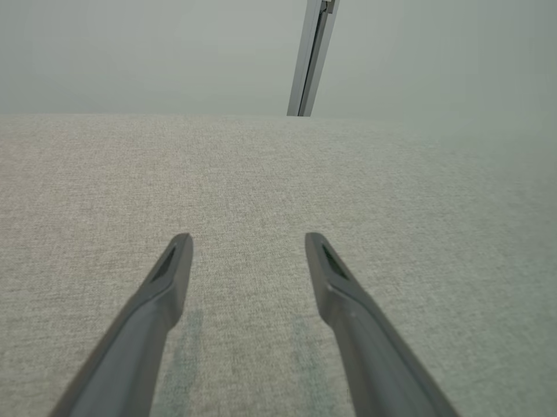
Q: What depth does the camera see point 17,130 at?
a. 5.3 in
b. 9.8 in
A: b.
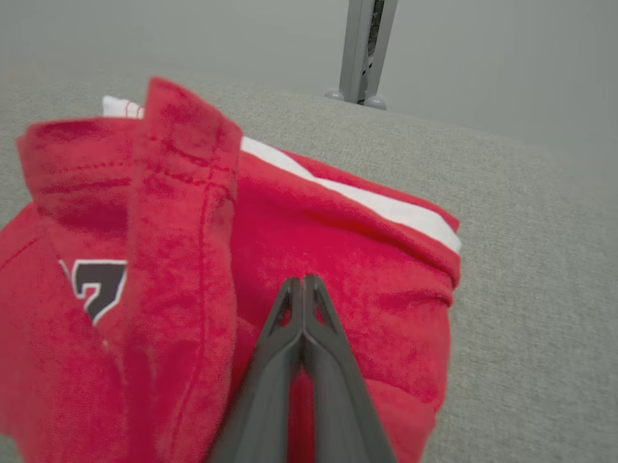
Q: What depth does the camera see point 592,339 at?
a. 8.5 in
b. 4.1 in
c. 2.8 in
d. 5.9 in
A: d.
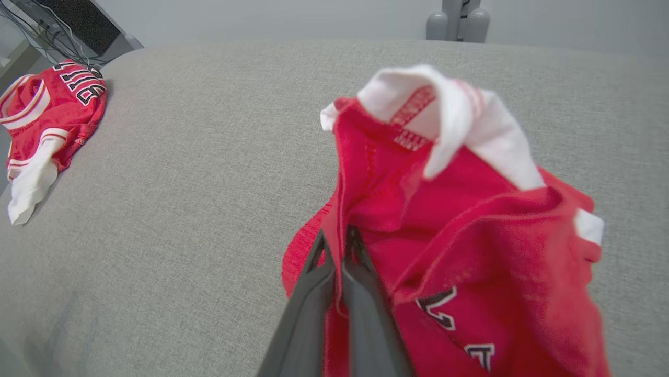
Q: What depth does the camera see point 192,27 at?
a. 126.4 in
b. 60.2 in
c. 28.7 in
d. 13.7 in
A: c.
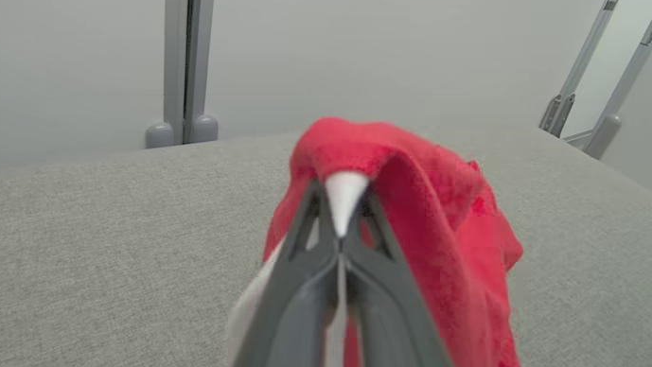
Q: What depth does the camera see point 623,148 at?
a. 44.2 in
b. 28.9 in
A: a.
